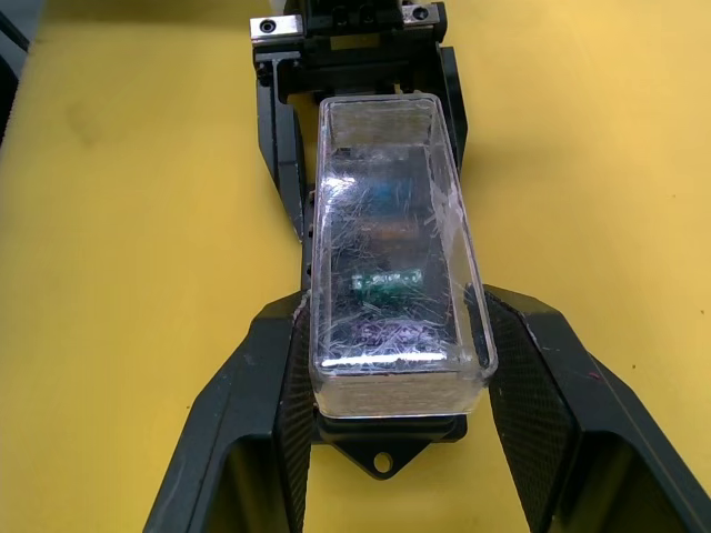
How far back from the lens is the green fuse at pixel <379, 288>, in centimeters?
It's about 9.5 centimeters away.

